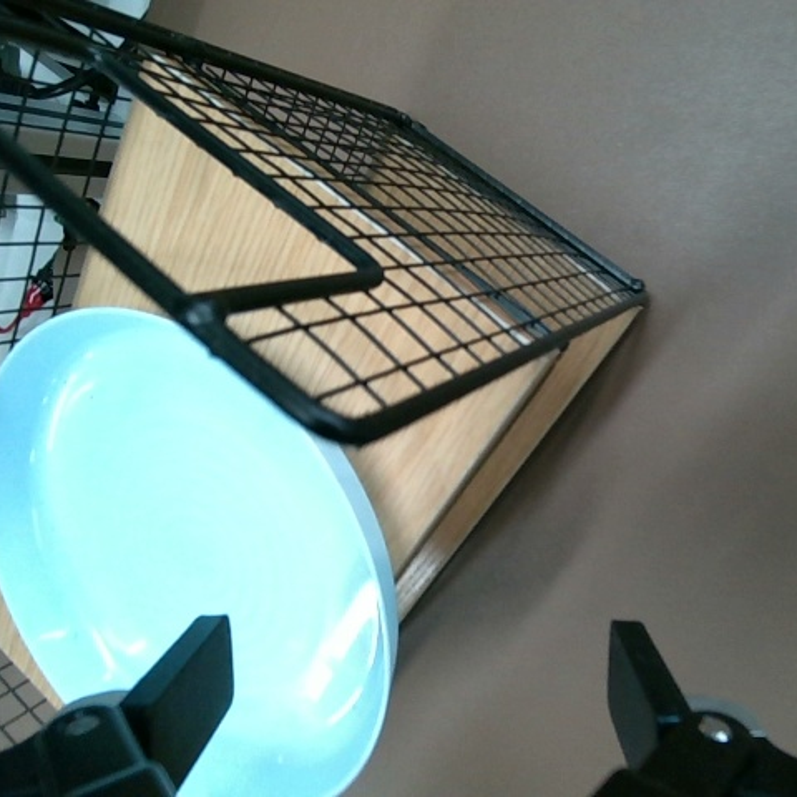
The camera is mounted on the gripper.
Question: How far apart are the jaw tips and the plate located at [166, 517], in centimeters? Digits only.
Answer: 11.7

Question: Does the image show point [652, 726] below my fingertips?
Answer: yes

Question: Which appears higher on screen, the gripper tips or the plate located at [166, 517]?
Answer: the plate located at [166, 517]

